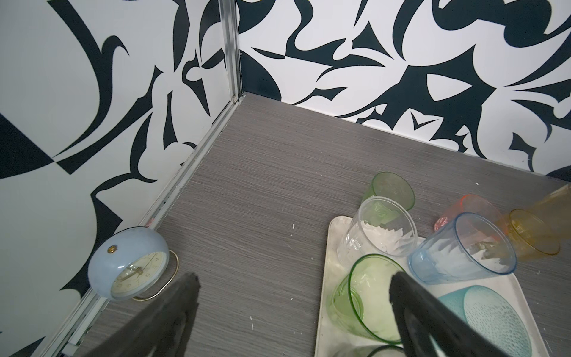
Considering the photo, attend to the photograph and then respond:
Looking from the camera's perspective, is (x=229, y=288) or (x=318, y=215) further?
(x=318, y=215)

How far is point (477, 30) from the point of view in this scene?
0.428 m

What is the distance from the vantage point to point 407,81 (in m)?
0.521

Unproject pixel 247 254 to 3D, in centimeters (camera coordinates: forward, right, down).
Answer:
(35.8, -7.7, 13.9)

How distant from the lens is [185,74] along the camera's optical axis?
16.75 inches

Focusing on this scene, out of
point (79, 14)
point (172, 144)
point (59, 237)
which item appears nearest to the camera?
point (79, 14)

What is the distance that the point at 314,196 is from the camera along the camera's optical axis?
1.466 feet

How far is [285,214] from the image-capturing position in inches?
16.18

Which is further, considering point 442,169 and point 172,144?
point 442,169

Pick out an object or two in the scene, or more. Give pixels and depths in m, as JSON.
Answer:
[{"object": "pale blue alarm clock", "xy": [129, 269], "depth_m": 0.261}]

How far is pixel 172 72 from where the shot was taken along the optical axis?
0.391m

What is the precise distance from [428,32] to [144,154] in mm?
649

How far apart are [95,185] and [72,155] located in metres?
0.056

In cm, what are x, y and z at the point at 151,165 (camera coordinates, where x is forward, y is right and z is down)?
(40.0, -28.0, -1.1)

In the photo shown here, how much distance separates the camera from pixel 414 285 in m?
0.082

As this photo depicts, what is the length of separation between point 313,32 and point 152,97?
39.1cm

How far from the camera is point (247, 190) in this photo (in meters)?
0.433

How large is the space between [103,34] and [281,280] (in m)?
0.430
